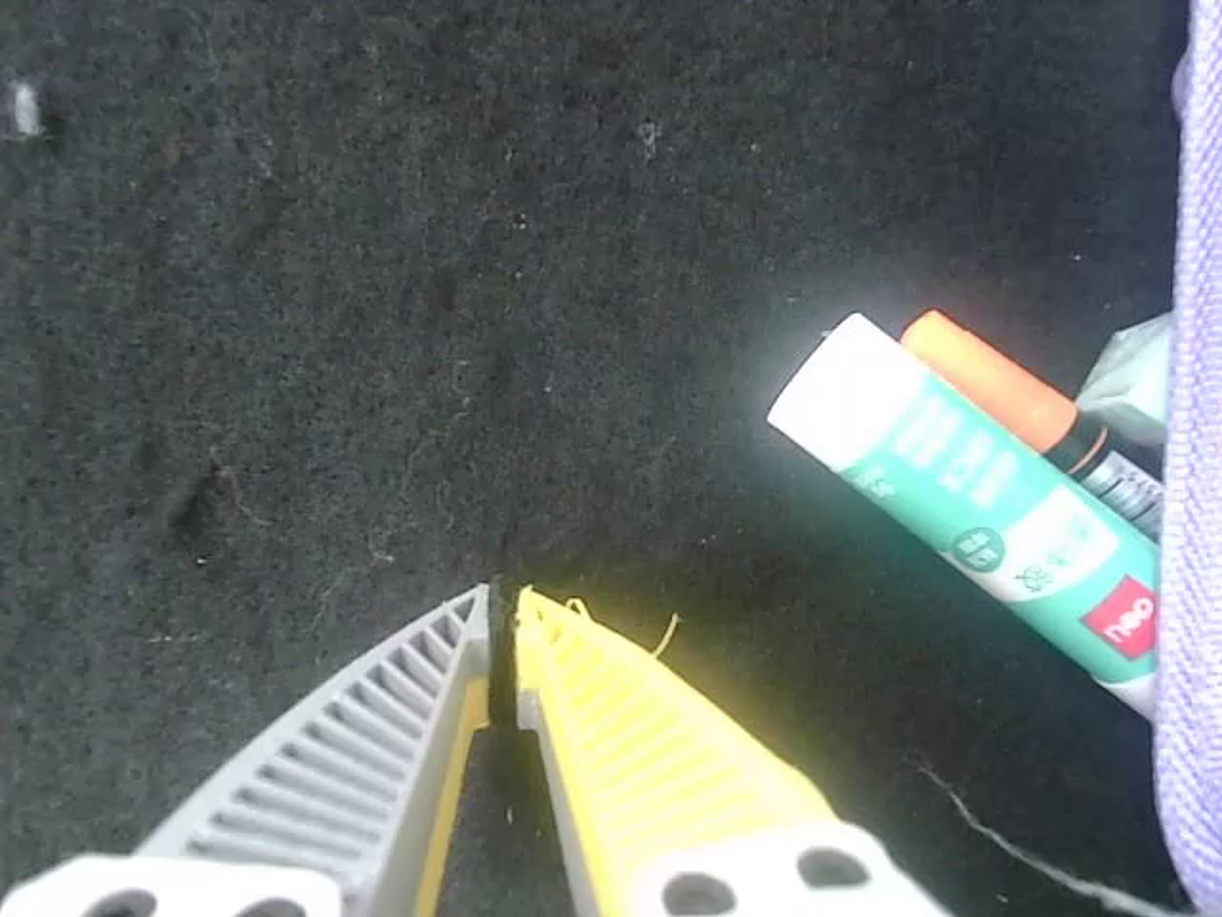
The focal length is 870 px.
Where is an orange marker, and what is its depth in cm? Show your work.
Pixel: (1005, 394)
Edges: (917, 321), (1160, 507)
Apparent size = √((1160 − 917)² + (507 − 321)²) = 306 px
True size ≈ 4.4 cm
Depth = focal length × true size ÷ apparent size = 870 × 4.4 ÷ 306 = 12.5 cm
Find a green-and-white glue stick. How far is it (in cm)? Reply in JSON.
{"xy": [972, 507], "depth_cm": 12.1}
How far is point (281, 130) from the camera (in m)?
0.152
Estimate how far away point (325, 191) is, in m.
0.151
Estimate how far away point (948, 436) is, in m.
0.121
